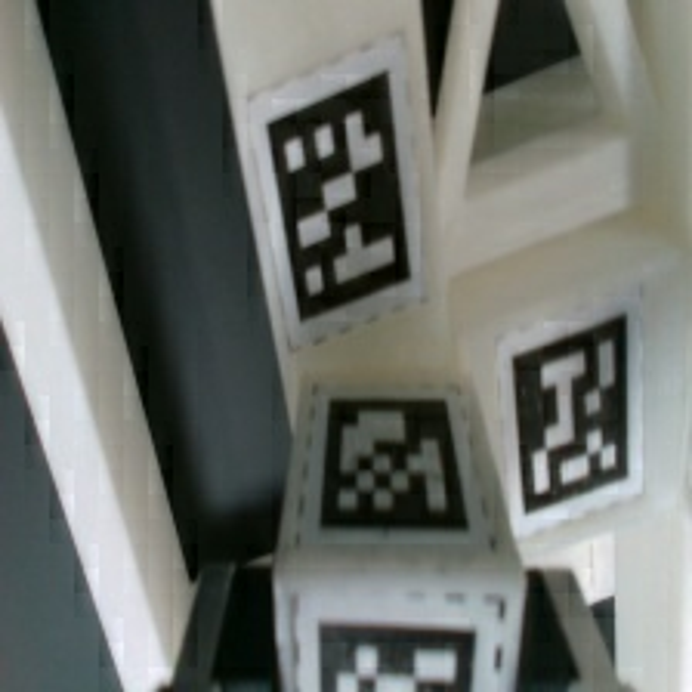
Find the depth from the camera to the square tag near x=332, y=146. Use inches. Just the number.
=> 3.0
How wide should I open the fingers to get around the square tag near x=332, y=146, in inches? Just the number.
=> 1.0
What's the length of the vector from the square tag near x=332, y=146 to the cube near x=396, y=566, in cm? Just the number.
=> 3.8
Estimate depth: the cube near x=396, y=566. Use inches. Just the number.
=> 2.3
